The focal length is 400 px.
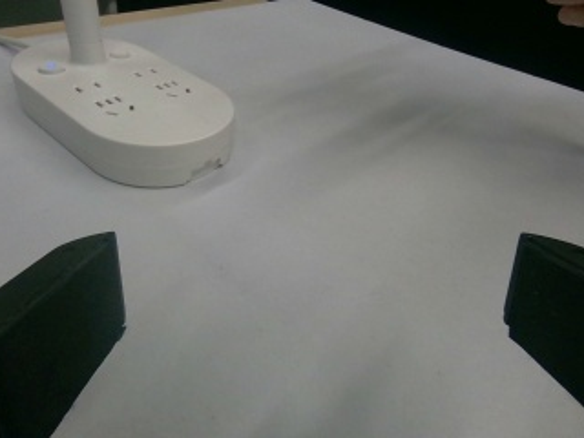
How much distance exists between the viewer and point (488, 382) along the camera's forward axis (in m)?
0.17

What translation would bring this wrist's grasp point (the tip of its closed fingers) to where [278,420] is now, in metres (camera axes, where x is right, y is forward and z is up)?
(-0.011, 0.034, -0.068)

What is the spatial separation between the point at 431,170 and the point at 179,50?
0.28 m

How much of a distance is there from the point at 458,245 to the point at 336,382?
0.408ft

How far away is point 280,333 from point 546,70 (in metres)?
0.61

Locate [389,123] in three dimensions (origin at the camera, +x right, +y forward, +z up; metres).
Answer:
(0.085, 0.349, 0.084)

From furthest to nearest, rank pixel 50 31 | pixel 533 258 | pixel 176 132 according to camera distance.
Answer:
pixel 50 31 → pixel 176 132 → pixel 533 258

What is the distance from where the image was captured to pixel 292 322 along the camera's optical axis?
182 mm

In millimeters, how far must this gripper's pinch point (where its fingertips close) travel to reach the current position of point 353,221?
132

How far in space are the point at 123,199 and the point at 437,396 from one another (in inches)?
7.38

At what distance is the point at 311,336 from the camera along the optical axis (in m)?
0.18

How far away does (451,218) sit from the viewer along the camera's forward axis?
26.0cm

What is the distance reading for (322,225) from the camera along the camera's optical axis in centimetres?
23.4

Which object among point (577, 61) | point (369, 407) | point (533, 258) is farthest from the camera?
point (577, 61)

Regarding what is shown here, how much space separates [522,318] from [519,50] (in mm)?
634

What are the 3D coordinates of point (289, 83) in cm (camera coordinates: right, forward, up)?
(-0.3, 37.9, 13.0)

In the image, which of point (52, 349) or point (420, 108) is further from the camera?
point (420, 108)

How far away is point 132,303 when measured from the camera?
0.572 ft

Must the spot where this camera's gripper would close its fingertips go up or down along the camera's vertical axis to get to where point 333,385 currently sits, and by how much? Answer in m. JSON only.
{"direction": "down", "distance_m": 0.061}

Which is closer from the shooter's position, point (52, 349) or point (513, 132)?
point (52, 349)

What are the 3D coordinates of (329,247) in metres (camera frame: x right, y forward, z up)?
(0.020, 0.222, -0.016)

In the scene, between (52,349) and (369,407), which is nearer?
(52,349)

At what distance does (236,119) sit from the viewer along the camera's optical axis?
0.31m

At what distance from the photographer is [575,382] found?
7.6 centimetres

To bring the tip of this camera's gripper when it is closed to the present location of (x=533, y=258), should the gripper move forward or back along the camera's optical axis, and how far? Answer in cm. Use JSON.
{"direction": "back", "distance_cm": 3.1}

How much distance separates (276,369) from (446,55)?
0.49m

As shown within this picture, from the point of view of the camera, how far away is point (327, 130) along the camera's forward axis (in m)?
0.32
